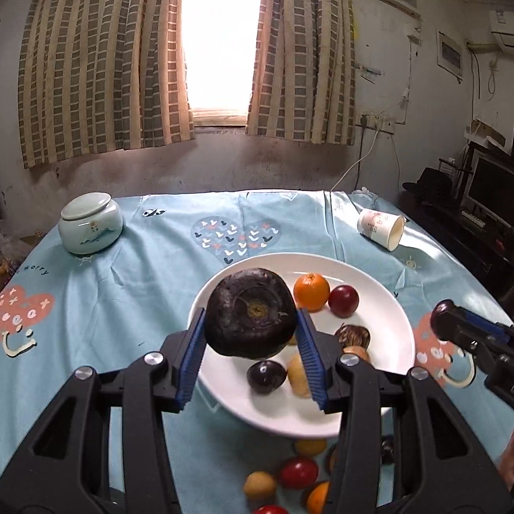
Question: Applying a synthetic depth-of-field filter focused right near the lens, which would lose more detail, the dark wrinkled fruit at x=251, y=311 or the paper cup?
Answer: the paper cup

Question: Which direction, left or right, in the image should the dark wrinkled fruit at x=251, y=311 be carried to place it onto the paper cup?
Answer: right

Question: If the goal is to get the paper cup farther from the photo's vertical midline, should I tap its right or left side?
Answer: left

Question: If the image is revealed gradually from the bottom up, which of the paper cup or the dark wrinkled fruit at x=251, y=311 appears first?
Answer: the dark wrinkled fruit

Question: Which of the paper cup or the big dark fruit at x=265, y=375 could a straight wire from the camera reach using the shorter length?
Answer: the big dark fruit

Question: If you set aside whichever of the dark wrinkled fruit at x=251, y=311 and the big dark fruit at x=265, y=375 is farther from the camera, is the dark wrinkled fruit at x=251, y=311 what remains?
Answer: yes

